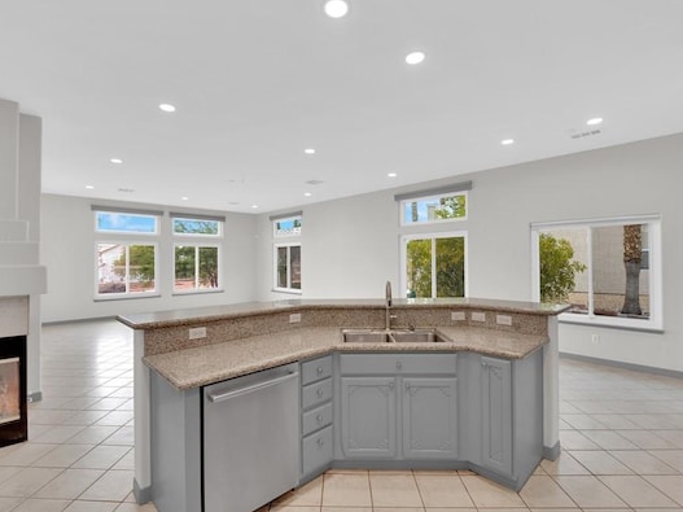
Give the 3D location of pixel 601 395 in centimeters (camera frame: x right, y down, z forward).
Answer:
(273, 147, 370)

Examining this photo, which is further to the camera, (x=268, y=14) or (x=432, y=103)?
(x=432, y=103)

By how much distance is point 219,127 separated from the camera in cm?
369

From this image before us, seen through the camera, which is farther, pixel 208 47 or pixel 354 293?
pixel 354 293

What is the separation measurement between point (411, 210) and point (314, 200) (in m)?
2.43

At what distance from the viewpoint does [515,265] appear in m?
5.46

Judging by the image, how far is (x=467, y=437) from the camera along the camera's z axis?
2308 mm

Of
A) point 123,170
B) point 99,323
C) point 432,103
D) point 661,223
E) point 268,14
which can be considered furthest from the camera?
point 99,323

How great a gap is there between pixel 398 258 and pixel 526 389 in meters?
4.84

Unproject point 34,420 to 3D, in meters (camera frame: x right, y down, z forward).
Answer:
(-2.79, 1.50, 3.07)

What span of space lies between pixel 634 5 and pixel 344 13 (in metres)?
1.64

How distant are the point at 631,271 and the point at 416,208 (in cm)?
344

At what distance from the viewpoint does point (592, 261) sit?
496 cm

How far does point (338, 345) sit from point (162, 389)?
107 centimetres

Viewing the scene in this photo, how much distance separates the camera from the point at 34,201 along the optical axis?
3429 mm

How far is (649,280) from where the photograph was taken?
4497 millimetres

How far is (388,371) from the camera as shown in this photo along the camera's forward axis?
2318mm

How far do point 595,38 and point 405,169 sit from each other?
329cm

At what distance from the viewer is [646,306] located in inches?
179

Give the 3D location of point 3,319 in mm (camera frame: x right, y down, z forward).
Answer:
(-2755, 518, 2753)

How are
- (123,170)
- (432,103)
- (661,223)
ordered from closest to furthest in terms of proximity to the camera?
1. (432,103)
2. (661,223)
3. (123,170)

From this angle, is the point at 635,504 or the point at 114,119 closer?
the point at 635,504

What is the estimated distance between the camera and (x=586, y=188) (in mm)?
4810
